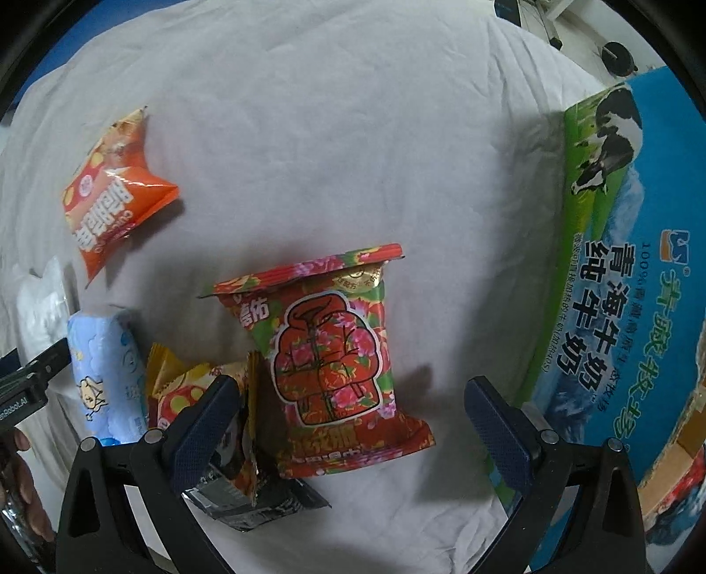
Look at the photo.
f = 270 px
measured depth of the surface at (433, 360) ... 14.9 cm
the surface at (225, 343) distance from viewpoint ... 14.7 cm
farther from camera (the surface at (392, 496) vs the surface at (540, 164)) ... The surface at (392, 496)
distance camera to the surface at (440, 238) ... 13.6 cm
sensor-to-surface at (237, 243) distance ... 13.6 cm
